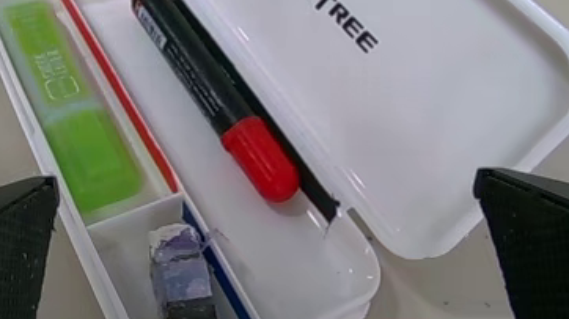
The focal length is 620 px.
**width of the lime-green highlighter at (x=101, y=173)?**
26 millimeters

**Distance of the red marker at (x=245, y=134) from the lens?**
239 millimeters

